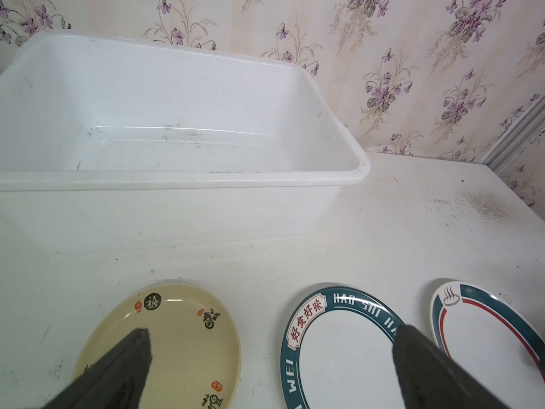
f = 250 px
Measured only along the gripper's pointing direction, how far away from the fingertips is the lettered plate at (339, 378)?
10.0 centimeters from the fingertips.
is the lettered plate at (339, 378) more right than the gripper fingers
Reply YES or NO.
YES
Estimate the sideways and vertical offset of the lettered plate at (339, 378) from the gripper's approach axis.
Move the gripper 7.2 centimeters to the right and 20.4 centimeters down.
